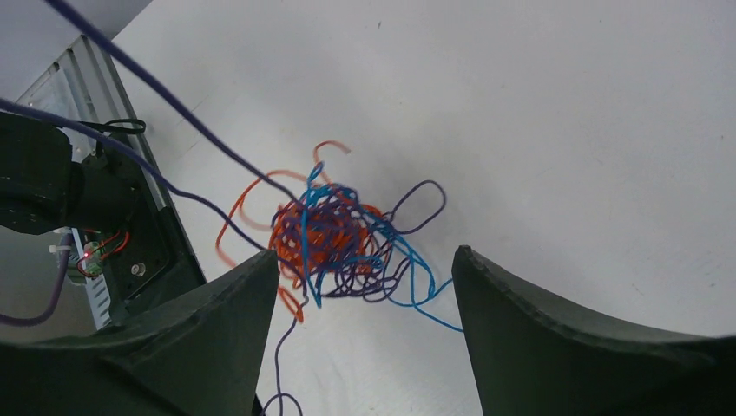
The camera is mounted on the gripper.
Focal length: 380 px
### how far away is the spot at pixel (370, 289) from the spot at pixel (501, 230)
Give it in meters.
Around 0.106 m, point to point.

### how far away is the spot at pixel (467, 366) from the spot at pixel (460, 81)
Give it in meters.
Around 0.218 m, point to point.

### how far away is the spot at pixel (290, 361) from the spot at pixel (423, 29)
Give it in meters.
Around 0.305 m, point to point.

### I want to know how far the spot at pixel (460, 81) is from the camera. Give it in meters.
Somewhere near 0.305 m.

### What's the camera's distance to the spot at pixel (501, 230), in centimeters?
That's 26.5 cm.

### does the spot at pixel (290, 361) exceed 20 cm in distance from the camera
Yes

